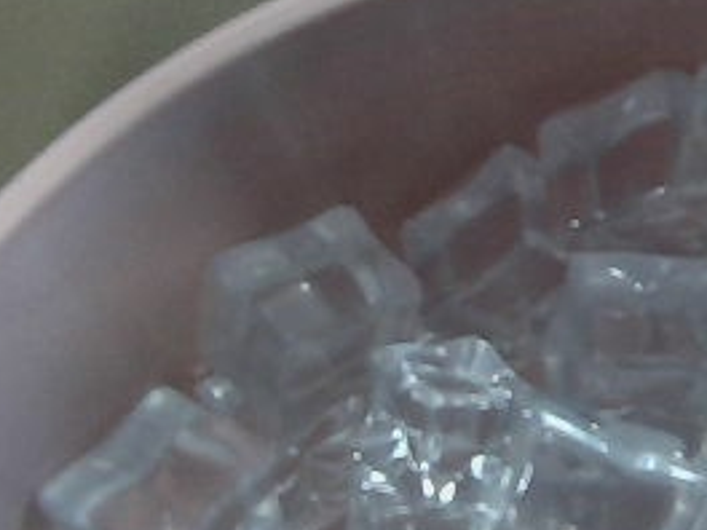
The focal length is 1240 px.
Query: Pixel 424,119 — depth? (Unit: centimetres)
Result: Approximately 16.0 centimetres
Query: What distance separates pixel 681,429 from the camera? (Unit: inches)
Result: Approximately 6.5 inches
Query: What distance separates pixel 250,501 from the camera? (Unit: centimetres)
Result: Approximately 17.5 centimetres
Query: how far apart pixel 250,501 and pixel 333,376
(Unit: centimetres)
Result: Approximately 2.1 centimetres
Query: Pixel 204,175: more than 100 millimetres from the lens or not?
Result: Yes
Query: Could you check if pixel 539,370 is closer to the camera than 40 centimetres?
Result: Yes
